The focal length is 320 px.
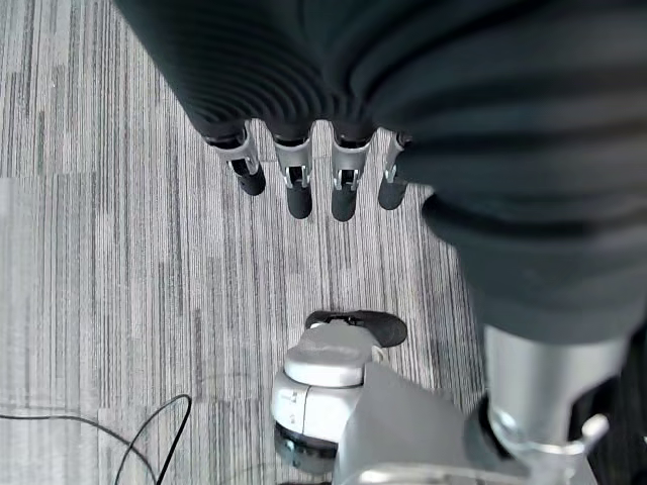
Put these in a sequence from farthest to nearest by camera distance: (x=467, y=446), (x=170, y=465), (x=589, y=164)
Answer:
1. (x=170, y=465)
2. (x=467, y=446)
3. (x=589, y=164)

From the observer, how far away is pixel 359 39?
0.171 feet

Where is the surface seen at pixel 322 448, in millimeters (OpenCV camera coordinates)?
(-6, 132, 223)

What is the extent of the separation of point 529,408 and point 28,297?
0.832 meters

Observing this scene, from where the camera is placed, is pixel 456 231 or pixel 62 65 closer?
pixel 456 231

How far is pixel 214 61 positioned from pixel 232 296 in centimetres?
58.2

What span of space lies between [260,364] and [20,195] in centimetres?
58.2

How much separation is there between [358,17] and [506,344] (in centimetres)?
8.6

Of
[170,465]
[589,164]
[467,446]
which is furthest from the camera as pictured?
[170,465]

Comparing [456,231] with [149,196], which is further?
[149,196]

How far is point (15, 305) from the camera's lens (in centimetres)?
61.4

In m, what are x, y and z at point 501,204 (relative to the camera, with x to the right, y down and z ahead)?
(0.033, -0.011, 0.062)

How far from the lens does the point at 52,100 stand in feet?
2.056

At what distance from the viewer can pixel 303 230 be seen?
60.7 cm

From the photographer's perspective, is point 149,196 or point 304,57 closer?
point 304,57

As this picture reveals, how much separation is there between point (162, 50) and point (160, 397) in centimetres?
68.8

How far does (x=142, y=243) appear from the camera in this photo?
61.4 centimetres

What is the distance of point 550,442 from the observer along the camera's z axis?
4.17 inches

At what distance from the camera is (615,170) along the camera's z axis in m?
0.051

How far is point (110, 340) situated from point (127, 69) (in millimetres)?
535

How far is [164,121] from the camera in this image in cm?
62.3

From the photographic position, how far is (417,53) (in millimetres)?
51

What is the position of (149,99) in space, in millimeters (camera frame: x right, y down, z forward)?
(-359, -320, 625)
